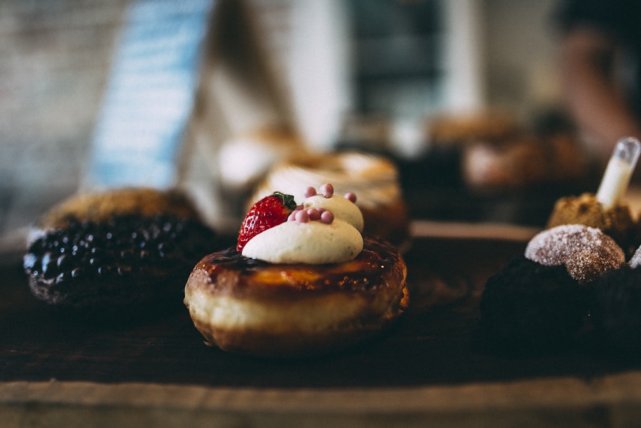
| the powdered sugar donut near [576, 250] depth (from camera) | 31 cm. |
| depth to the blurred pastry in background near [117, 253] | 33 cm. |
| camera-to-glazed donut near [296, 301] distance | 28 cm. |
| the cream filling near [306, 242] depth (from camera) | 29 cm. |
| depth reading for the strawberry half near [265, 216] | 31 cm. |
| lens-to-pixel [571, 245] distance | 31 cm. |
